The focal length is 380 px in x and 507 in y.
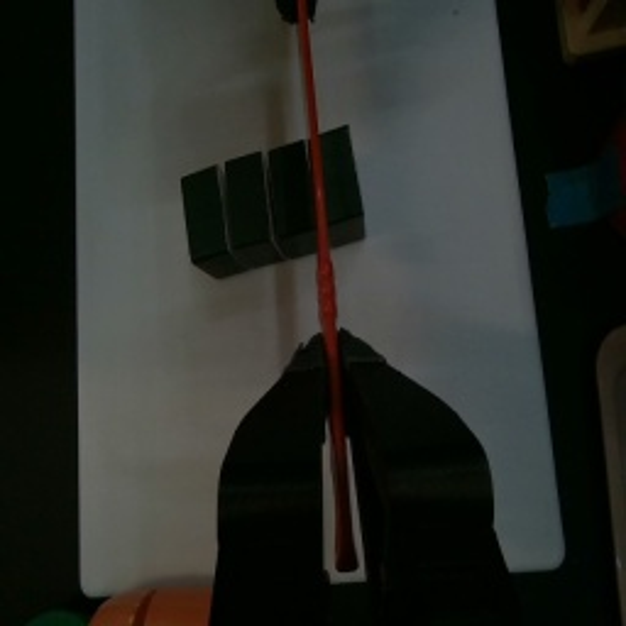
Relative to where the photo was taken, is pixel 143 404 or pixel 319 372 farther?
pixel 143 404

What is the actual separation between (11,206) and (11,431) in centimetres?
11.7

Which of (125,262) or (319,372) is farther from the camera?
(125,262)

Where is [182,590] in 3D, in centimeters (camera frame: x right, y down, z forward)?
(-7.5, 11.6, 21.2)

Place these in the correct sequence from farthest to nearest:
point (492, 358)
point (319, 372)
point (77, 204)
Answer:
point (77, 204)
point (492, 358)
point (319, 372)

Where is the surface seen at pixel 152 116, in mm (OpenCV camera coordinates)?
(-111, -101, 260)

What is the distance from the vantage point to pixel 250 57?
25.5 cm

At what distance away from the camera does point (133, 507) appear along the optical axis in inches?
9.22

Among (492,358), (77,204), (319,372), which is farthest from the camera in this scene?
(77,204)

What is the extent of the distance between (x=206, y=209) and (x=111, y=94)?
12.9 cm

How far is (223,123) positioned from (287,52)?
0.180 ft

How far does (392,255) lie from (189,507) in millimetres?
168

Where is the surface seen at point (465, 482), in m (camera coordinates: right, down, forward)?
(0.029, 0.024, 0.072)

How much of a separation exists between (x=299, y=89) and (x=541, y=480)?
0.745ft

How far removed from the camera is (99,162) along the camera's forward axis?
0.262 meters

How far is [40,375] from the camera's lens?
0.822 feet

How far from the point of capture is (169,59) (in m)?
0.262

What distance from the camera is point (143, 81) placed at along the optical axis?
26.3 cm

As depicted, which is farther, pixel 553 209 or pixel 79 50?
pixel 79 50

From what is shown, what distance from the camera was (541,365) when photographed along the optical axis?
0.215 meters

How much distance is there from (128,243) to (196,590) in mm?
166

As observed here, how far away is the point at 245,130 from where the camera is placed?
25.1cm

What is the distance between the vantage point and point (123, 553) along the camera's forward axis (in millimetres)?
232
